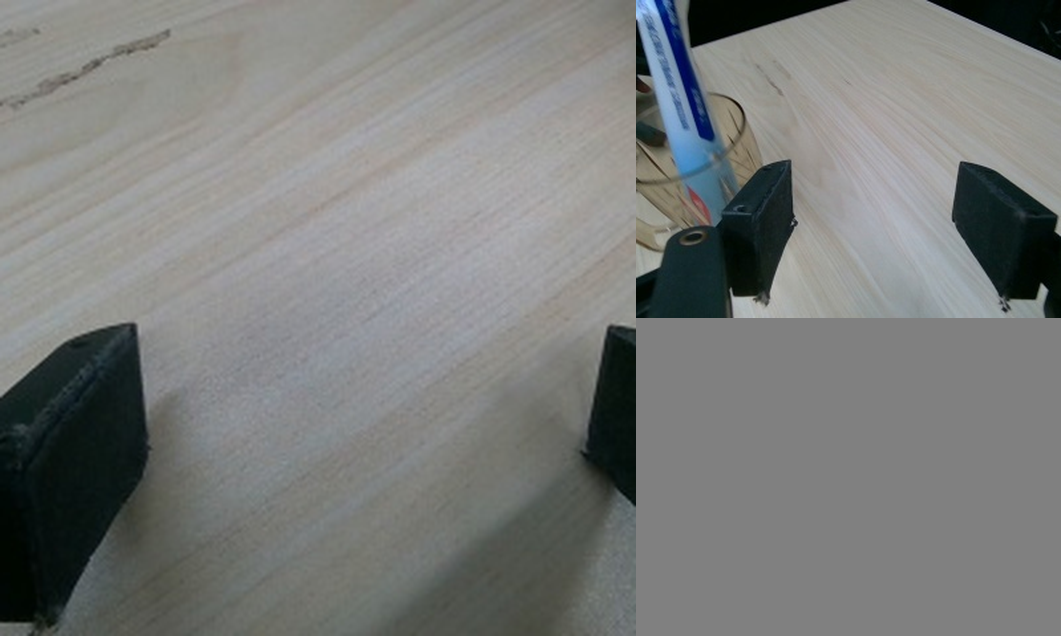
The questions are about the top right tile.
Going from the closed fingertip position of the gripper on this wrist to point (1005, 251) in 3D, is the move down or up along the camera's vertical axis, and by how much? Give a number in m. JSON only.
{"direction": "down", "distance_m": 0.017}

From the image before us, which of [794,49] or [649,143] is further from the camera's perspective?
[794,49]

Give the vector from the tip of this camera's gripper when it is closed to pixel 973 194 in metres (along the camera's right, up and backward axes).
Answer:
(0.031, -0.004, 0.023)

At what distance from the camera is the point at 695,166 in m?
0.167

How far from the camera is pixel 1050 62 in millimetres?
374

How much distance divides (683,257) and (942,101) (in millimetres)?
326

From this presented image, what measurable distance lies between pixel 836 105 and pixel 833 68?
0.262 feet

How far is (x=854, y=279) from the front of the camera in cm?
21.2

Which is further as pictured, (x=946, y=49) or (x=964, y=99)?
(x=946, y=49)

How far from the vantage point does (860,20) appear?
483 millimetres

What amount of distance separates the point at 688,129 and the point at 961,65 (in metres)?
0.343

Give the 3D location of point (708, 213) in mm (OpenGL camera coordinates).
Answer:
(-81, -32, -166)

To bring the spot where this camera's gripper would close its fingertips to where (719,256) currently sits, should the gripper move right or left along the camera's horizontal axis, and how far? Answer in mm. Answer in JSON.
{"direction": "left", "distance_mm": 34}

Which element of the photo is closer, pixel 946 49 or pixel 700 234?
pixel 700 234

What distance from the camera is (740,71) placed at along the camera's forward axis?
40.1cm

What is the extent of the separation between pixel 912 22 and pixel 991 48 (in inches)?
5.31

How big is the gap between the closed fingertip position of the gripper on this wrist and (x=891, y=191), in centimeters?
15.2

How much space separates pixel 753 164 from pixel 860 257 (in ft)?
0.348

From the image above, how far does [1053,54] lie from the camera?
52.43 inches

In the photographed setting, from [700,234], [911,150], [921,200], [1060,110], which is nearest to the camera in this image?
[700,234]

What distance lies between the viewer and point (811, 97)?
0.353 meters

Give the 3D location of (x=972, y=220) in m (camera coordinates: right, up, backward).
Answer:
(0.039, -0.019, -0.090)

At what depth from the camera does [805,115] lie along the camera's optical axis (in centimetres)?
33.2

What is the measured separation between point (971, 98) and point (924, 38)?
150 millimetres

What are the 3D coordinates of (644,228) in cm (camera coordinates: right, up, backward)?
(-15.3, -5.3, -21.4)

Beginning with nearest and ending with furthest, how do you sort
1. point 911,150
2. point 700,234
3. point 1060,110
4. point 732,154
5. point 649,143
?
point 700,234, point 732,154, point 649,143, point 911,150, point 1060,110

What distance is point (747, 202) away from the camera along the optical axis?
0.236 ft
